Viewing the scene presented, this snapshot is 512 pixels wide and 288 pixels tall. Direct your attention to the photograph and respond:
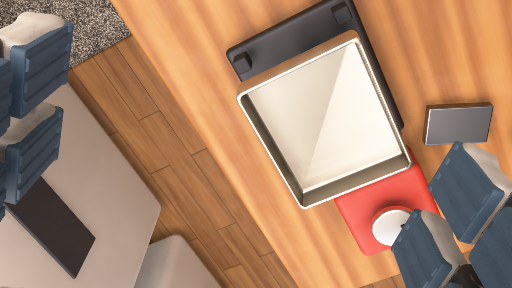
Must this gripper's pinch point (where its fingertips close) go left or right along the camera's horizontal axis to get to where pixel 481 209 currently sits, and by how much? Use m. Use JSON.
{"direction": "right", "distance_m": 0.063}

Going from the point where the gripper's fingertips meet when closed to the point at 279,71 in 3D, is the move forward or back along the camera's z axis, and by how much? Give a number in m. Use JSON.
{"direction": "forward", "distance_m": 0.352}

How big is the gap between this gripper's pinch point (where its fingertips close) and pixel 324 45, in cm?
37.4

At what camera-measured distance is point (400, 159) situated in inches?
22.22

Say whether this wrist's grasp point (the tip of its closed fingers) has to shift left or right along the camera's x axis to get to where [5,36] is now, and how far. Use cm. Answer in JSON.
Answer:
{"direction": "left", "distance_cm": 5.8}

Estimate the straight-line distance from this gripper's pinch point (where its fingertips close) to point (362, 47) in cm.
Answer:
36.3

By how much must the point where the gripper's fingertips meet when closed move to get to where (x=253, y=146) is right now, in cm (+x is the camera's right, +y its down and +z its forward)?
(-0.2, 0.2, 54.9)

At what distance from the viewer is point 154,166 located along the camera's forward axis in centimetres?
170.1

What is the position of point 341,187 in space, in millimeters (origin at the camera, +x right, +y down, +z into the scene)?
(108, 55, 576)

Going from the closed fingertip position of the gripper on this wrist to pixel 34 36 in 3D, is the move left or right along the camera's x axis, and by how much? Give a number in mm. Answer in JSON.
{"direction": "left", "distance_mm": 54}

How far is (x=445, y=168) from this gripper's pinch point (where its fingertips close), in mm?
62

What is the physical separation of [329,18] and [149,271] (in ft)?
4.481

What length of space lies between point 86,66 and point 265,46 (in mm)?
1090

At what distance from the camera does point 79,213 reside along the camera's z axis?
130.7 centimetres

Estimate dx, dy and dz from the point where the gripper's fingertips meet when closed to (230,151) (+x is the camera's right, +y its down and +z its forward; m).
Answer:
(-0.038, 0.010, 0.554)

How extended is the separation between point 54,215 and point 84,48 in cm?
59.4

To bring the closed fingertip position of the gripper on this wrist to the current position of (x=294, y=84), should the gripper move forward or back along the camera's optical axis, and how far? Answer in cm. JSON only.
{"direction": "forward", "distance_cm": 38.3}

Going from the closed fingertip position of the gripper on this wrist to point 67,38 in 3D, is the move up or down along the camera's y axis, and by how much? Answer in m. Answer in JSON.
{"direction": "up", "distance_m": 0.031}

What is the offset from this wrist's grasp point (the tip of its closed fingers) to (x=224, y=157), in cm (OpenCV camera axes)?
(-4.8, 2.0, 56.0)

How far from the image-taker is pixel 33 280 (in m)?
1.067
